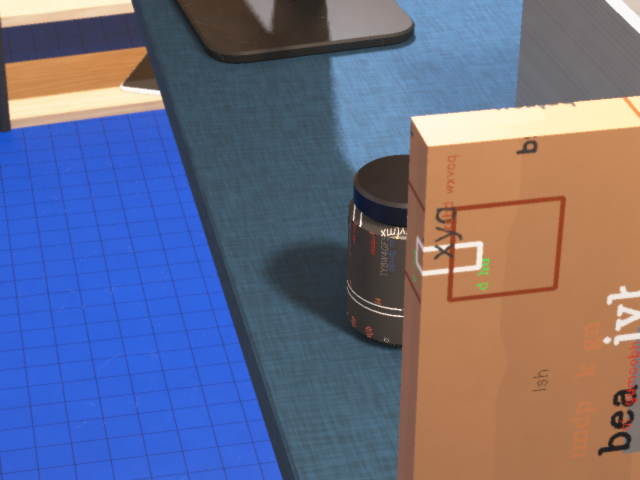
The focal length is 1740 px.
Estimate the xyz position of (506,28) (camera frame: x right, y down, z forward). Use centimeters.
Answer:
(14.9, -16.9, 139.1)

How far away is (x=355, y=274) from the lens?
98.7 cm

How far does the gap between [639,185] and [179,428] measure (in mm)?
1493

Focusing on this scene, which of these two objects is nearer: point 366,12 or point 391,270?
point 391,270

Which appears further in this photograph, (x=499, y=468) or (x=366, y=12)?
(x=366, y=12)

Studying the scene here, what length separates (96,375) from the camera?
2.088 meters

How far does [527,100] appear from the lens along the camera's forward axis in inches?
45.30

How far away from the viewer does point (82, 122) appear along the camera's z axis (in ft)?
8.750

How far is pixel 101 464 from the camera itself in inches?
76.38

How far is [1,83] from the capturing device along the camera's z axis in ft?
8.512

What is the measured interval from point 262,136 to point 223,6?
0.696 feet

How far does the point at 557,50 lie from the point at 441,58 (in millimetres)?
260

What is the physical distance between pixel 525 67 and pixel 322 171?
0.154m

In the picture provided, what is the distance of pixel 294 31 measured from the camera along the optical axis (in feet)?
4.455

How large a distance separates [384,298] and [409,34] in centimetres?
43.5

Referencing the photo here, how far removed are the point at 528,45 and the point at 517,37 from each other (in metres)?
0.243

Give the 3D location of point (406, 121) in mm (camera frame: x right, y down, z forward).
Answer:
(62, -85, 1247)

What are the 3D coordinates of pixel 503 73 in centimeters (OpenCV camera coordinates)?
(13.9, -12.6, 131.8)

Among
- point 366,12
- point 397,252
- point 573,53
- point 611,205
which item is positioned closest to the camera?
point 611,205

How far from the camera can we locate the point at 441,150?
0.525 m

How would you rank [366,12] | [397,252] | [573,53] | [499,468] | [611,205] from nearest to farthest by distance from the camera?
[611,205]
[499,468]
[397,252]
[573,53]
[366,12]

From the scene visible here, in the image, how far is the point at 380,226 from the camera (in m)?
0.960
